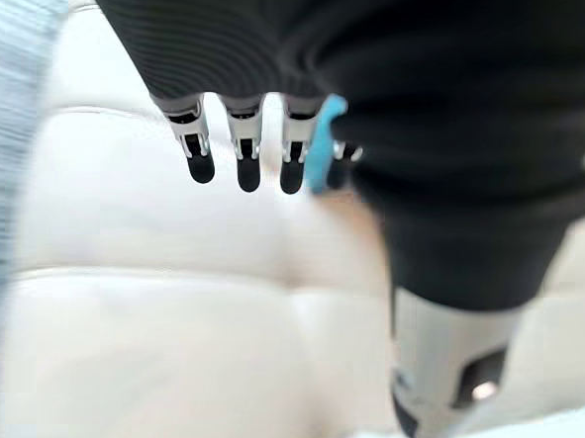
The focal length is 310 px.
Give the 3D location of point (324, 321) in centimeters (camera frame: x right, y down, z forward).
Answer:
(3.7, 12.0, 35.3)

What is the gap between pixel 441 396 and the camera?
72mm

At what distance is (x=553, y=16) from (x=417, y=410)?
0.282 ft

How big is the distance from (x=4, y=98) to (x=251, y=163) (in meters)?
0.662

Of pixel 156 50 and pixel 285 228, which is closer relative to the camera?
pixel 156 50

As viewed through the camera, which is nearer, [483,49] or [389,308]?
[483,49]

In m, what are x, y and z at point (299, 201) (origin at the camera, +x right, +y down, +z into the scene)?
(0.009, -0.023, 0.399)

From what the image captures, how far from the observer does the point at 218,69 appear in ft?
0.266

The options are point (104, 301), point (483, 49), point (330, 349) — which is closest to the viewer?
point (483, 49)

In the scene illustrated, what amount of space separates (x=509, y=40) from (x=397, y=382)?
3.07 inches

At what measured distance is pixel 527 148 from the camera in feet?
0.163

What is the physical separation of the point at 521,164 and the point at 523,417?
1.860ft

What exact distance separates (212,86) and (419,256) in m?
0.071

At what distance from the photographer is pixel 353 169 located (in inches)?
2.76

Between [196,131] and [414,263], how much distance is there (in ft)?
0.370

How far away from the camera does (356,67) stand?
5.6 cm

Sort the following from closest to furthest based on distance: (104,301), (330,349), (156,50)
(156,50) < (104,301) < (330,349)

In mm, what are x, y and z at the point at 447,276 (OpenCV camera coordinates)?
(31, 12, 62)

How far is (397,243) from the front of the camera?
0.068 metres

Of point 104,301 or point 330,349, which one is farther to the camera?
point 330,349

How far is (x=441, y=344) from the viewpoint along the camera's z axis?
0.067 m

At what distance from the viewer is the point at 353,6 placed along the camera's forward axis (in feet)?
0.168

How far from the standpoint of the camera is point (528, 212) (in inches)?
2.02
